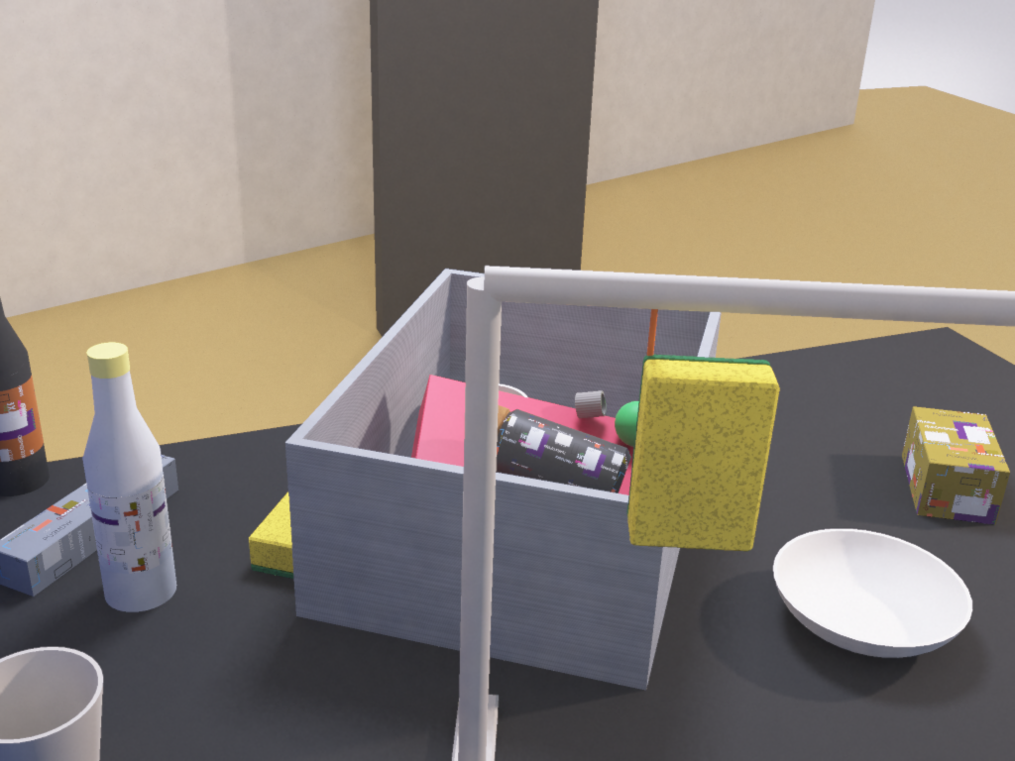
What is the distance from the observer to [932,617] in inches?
37.76

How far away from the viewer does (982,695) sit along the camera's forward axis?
2.924 ft

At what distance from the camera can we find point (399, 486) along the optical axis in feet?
2.826

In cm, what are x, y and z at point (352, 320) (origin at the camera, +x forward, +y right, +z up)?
(332.7, -46.2, 17.9)

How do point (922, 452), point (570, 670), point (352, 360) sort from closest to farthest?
point (570, 670) < point (922, 452) < point (352, 360)

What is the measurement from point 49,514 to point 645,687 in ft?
1.804

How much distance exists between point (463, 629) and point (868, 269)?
3.439m

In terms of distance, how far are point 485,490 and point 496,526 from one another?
0.189 meters

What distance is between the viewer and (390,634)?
93.0 centimetres

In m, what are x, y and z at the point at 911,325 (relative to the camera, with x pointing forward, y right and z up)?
(3.437, 1.243, 0.169)

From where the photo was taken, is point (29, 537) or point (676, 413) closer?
point (676, 413)

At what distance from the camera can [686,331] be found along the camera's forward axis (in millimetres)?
1165

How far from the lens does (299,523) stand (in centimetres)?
90.5

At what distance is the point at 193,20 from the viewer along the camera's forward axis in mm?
3301

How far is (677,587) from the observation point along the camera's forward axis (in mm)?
1004

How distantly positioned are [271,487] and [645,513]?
57.9 centimetres

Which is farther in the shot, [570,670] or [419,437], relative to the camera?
[419,437]
